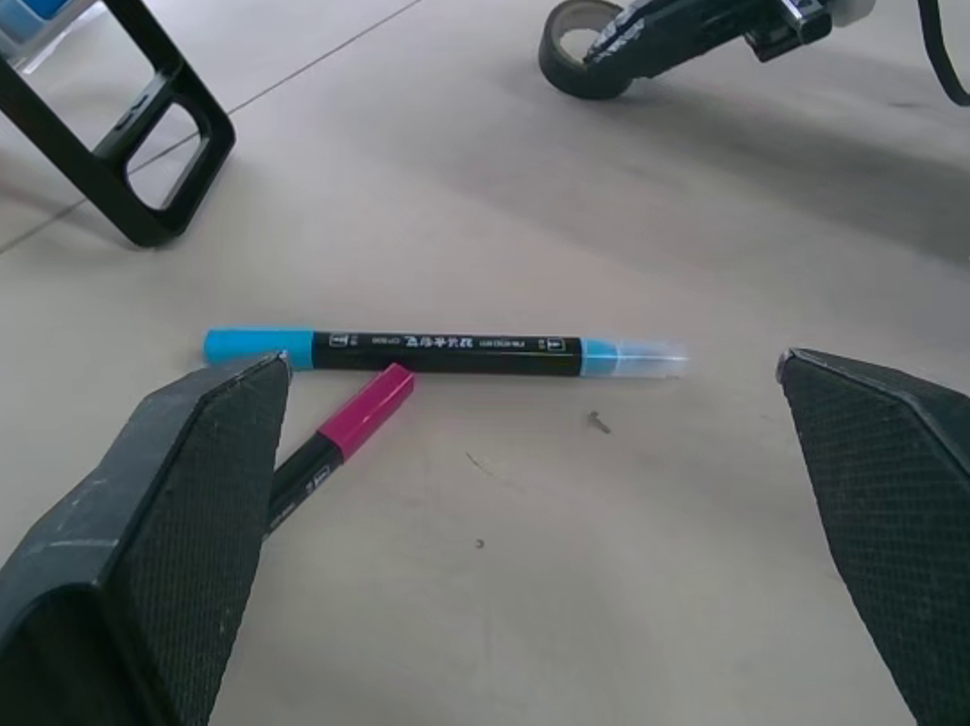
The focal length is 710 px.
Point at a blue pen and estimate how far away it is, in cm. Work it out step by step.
Pixel: (446, 349)
Edge pixels: (202, 347), (684, 357)
Span in the image = sqrt((684 - 202)^2 + (357 - 347)^2) = 482 px
Real span ≈ 14.6 cm
Distance = focal length * real span / span in the image = 710 * 14.6 / 482 = 21.5 cm
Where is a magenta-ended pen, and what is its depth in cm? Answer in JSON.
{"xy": [348, 430], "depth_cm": 18.9}
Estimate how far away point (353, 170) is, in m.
0.291
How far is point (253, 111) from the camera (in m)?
0.322
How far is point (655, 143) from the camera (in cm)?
31.5
